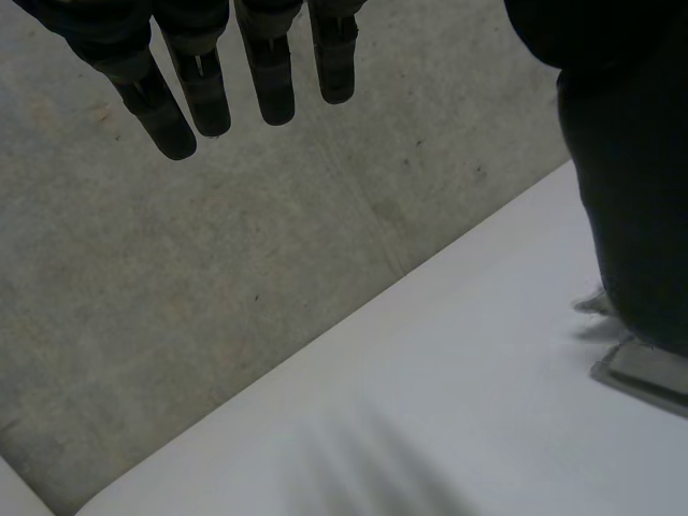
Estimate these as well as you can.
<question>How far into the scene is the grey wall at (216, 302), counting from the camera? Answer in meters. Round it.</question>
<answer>0.59 m</answer>
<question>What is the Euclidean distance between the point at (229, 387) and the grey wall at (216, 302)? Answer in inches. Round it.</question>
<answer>5 in</answer>
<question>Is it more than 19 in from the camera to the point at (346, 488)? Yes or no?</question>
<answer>no</answer>
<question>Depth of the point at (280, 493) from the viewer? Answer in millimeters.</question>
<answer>360 mm</answer>
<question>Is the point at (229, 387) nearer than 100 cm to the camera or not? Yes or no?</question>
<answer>yes</answer>
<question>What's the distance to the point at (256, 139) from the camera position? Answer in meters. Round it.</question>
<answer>0.59 m</answer>
